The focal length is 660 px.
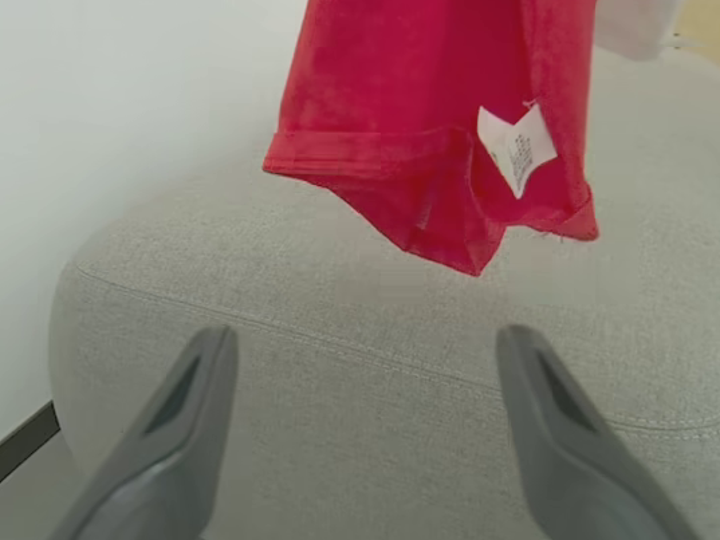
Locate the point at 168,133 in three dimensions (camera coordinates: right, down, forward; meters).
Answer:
(-0.247, -0.177, 0.852)

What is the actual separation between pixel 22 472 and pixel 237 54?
605 mm

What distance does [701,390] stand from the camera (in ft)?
1.187

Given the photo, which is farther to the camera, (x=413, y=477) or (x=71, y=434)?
(x=71, y=434)

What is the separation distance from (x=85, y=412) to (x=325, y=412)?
0.710 feet

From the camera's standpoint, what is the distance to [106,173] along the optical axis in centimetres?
77.3

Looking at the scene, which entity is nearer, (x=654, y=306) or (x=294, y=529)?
(x=654, y=306)

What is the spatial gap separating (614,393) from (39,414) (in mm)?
653

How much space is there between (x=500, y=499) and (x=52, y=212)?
0.573m

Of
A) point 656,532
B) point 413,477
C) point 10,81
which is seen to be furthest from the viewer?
point 10,81

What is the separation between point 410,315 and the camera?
41.1 cm

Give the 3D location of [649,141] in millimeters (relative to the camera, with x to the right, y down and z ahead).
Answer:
(288, -128, 638)

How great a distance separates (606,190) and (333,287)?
25.1 cm

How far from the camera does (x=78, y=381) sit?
504 mm

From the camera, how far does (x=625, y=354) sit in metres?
0.373

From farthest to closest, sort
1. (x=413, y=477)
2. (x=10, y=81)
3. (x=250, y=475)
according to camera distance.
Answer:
1. (x=10, y=81)
2. (x=250, y=475)
3. (x=413, y=477)

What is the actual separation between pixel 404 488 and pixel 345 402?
6.3cm

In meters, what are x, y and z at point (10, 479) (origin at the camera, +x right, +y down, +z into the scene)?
(-0.380, 0.228, 0.723)

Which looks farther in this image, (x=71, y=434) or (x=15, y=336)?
(x=15, y=336)

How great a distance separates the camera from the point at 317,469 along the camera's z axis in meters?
0.425

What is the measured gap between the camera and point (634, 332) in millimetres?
384

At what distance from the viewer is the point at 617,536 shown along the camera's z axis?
68mm

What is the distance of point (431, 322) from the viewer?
406 mm
